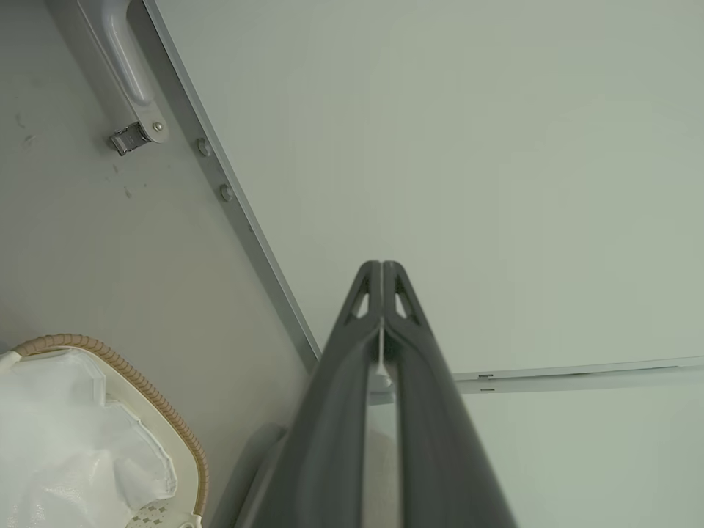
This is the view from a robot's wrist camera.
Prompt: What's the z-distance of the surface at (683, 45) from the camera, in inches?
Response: 16.5in

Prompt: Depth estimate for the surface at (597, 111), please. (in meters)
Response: 0.491m

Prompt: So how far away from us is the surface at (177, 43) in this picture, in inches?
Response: 23.0in

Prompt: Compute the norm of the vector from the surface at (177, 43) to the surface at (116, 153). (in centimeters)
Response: 21.2cm

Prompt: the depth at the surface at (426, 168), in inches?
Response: 23.9in

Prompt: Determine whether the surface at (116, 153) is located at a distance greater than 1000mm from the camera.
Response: No

